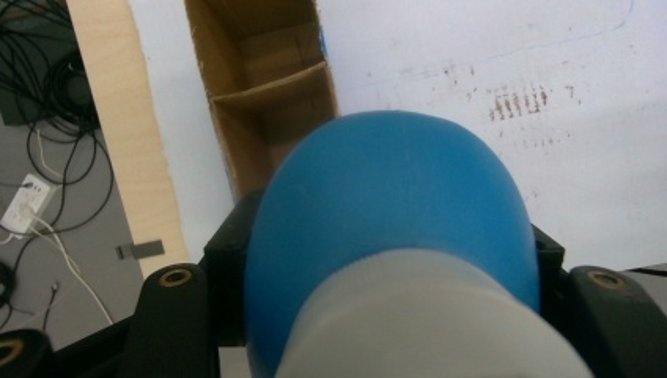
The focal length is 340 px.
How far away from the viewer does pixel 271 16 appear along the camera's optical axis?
1.227 feet

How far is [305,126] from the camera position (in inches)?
16.56

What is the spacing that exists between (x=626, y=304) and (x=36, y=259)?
1613 millimetres

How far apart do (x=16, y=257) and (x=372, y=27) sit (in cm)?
148.7

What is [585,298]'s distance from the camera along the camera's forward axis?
0.064m

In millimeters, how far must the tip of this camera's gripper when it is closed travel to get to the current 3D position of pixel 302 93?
258

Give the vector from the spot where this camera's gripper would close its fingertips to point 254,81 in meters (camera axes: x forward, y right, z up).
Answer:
(0.300, -0.106, 0.139)

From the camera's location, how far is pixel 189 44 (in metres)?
0.423

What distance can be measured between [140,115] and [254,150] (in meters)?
0.204

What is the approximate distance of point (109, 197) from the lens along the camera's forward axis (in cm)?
117.1

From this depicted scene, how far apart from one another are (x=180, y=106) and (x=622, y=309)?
0.465m

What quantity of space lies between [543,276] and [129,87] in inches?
20.00

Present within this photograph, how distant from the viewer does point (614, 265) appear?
1.424 feet

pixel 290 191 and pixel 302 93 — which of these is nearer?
pixel 290 191

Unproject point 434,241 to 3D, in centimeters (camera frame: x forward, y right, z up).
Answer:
(6.6, 1.9, -1.0)

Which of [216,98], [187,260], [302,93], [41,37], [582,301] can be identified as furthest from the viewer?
[41,37]

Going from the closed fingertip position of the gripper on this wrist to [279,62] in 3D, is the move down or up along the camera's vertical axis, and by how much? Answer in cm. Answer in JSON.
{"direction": "up", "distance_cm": 16.1}

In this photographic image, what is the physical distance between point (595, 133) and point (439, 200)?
1.511 feet

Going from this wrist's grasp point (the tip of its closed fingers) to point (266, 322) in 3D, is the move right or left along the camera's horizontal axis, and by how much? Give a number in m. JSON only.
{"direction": "left", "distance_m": 0.023}

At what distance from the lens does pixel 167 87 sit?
43.1 centimetres

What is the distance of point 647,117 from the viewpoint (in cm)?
41.2

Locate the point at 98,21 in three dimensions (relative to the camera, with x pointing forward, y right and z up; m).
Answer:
(0.436, -0.303, 0.217)

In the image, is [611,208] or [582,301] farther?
[611,208]

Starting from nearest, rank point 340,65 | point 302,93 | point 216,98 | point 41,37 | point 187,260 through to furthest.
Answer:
point 216,98
point 302,93
point 340,65
point 187,260
point 41,37

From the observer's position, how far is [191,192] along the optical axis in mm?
448

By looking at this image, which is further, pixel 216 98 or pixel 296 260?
pixel 216 98

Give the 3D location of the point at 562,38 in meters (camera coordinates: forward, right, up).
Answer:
(0.402, 0.271, 0.180)
